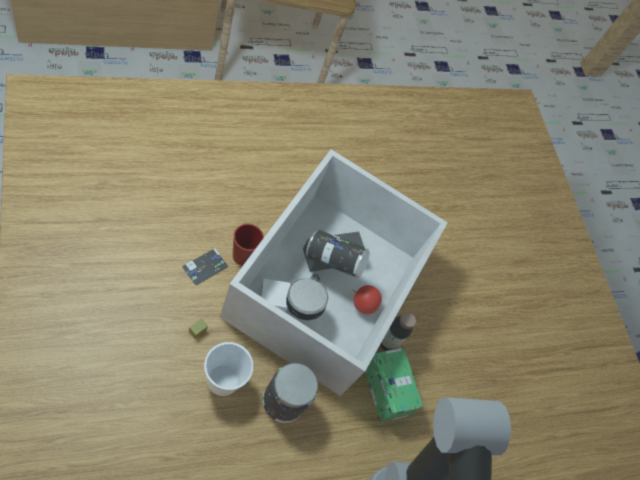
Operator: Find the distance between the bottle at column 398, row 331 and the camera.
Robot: 4.5 ft
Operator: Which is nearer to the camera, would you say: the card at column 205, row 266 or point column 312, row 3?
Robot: the card at column 205, row 266
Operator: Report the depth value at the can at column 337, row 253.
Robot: 4.6 ft
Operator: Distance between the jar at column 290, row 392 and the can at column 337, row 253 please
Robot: 1.0 ft
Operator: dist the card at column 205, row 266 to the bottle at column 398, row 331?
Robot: 1.4 ft
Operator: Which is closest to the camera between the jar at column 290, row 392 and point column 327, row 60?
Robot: the jar at column 290, row 392
